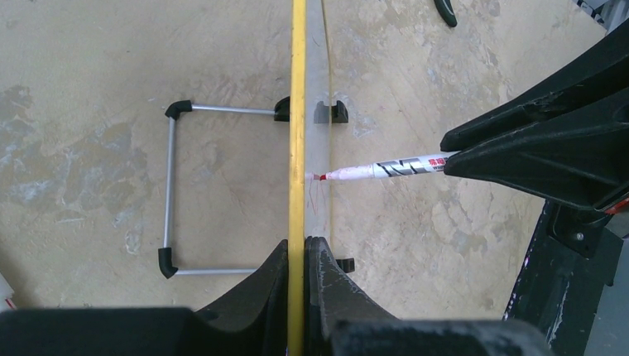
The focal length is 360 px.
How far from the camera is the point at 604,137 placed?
0.16 m

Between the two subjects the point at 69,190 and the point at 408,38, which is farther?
the point at 408,38

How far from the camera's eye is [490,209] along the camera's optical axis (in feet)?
1.32

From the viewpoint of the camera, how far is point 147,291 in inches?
11.86

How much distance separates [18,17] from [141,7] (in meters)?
0.10

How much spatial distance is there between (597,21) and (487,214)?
1.227 feet

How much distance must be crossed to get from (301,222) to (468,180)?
0.33 m

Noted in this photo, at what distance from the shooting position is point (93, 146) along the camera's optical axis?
1.015 ft

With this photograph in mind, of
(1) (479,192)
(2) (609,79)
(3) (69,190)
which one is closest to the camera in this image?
(2) (609,79)

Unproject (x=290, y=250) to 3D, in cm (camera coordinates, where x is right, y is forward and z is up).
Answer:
(-0.8, 11.9, -2.4)

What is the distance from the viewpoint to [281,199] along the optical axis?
13.55 inches

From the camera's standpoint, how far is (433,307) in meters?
0.36

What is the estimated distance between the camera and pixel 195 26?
0.35 metres

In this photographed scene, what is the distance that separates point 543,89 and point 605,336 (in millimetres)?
407

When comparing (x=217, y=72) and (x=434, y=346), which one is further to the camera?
(x=217, y=72)

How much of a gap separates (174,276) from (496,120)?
0.904 feet

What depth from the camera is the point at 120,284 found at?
29.7 centimetres

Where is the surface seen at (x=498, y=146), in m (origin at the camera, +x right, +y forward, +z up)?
(0.091, 0.173, 0.015)

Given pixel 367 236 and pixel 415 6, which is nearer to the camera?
pixel 367 236

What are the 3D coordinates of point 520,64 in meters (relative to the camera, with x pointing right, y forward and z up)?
(0.266, 0.452, 0.146)

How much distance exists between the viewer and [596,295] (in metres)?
0.41

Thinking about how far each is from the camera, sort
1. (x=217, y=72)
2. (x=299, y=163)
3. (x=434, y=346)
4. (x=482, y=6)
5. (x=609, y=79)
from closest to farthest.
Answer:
(x=434, y=346) → (x=299, y=163) → (x=609, y=79) → (x=217, y=72) → (x=482, y=6)

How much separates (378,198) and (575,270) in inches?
10.46
